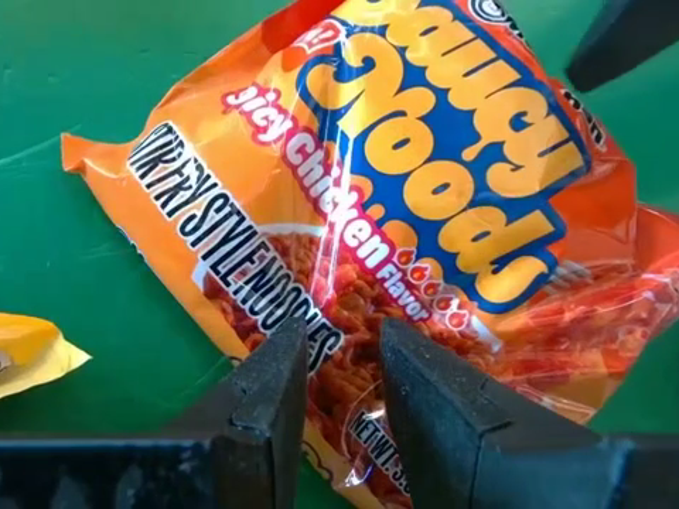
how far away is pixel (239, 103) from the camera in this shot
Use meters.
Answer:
0.10 m
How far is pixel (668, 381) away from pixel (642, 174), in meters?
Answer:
0.09 m
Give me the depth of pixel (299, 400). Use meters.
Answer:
0.09 m
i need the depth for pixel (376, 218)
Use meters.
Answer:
0.10 m
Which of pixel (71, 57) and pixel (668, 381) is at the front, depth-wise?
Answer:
pixel (71, 57)
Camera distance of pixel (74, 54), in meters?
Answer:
0.11 m
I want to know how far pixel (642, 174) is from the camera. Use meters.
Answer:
0.20 m
